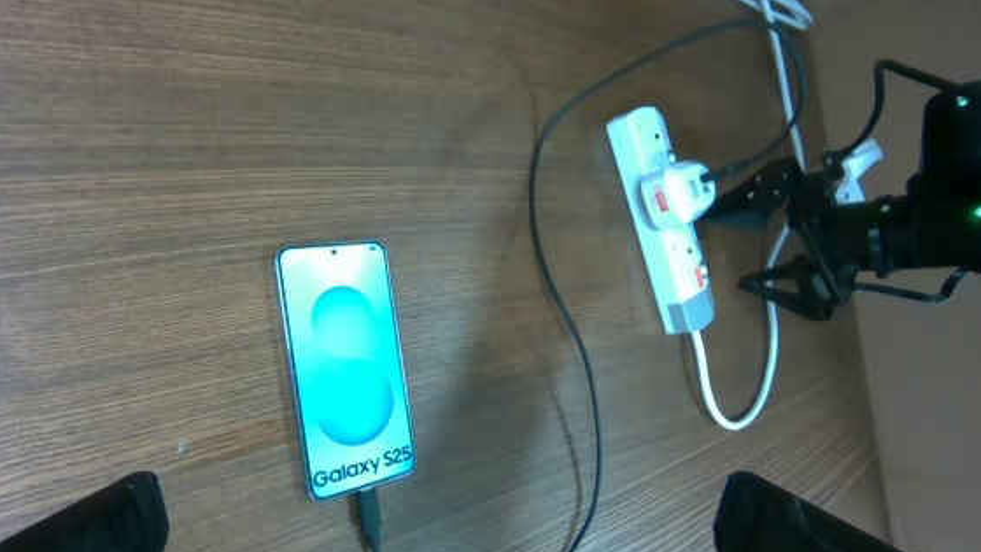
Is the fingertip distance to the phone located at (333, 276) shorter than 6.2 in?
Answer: no
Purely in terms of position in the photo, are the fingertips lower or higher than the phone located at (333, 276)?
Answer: lower
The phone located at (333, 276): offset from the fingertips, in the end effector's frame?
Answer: 2.6 in left, then 2.4 in down, then 9.3 in forward
